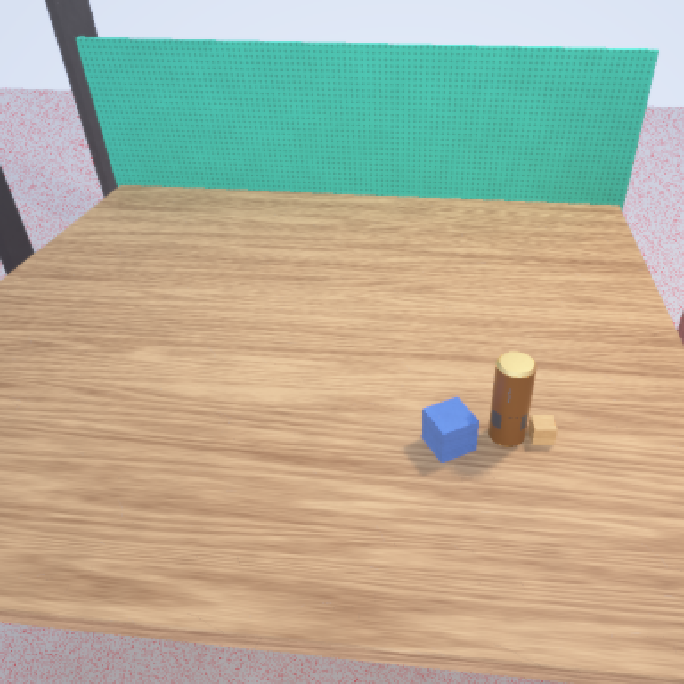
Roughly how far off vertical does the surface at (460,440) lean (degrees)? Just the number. 0
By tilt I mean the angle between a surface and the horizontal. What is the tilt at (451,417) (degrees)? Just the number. 0
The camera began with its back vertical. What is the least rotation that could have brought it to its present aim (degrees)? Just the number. 36
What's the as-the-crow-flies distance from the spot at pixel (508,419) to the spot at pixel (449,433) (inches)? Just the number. 3.3
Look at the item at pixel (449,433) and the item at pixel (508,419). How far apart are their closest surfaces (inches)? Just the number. 1.1
